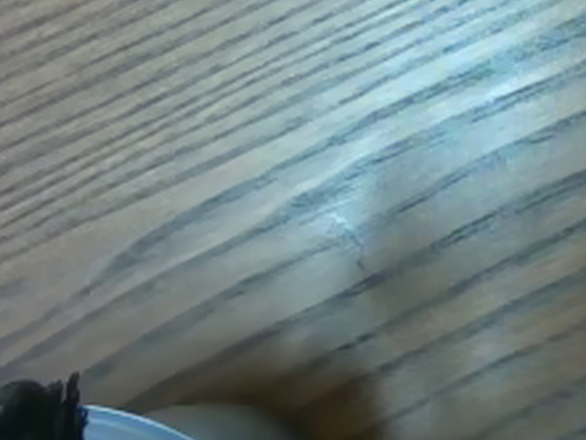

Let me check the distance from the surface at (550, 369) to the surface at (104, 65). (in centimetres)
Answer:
~12.1cm.
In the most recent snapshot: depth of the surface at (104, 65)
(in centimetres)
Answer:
~20.8cm.
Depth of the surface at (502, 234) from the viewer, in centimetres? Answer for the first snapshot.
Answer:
~18.4cm.
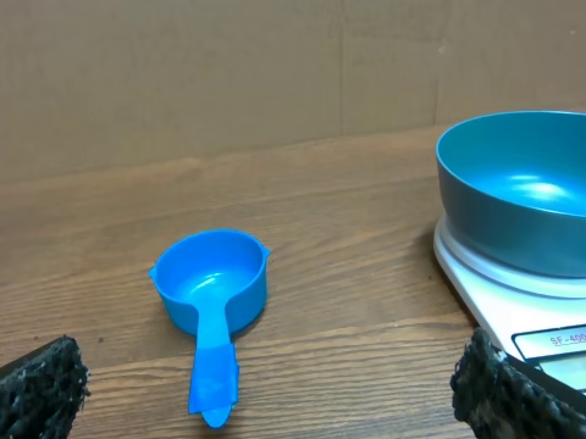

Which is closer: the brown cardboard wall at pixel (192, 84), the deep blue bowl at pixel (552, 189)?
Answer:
The deep blue bowl.
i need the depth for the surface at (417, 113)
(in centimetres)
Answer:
~61.5cm.
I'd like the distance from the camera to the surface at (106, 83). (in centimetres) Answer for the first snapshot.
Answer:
~20.8cm.
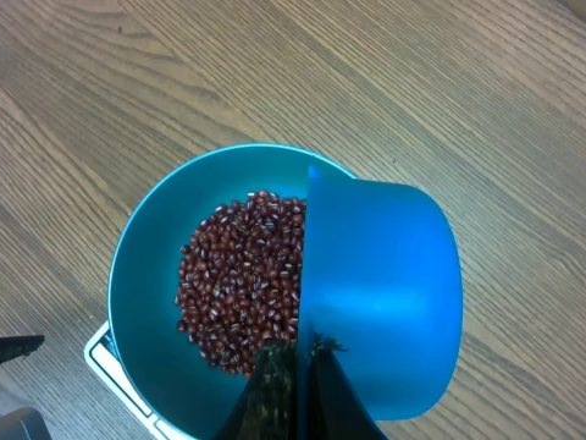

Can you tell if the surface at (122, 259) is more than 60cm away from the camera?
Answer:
No.
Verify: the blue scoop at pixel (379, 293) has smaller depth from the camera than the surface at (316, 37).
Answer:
Yes.
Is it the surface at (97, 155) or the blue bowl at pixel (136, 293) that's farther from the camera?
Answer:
The surface at (97, 155).
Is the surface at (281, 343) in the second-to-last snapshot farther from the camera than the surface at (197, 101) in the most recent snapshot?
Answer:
No.
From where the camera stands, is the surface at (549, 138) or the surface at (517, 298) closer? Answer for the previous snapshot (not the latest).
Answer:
The surface at (517, 298).
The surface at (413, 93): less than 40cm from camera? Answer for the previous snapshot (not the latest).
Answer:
No.
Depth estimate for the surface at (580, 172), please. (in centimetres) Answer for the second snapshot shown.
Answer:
~34.3cm.
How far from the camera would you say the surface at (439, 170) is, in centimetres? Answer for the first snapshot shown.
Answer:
~18.7cm.
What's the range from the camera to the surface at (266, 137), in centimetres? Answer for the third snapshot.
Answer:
~33.0cm.
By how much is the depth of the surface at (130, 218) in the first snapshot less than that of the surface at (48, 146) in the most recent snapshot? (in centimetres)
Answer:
13.3cm.
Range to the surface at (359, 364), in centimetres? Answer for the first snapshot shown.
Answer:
~19.8cm.
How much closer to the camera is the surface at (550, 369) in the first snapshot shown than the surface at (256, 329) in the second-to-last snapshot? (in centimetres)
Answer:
12.0cm.
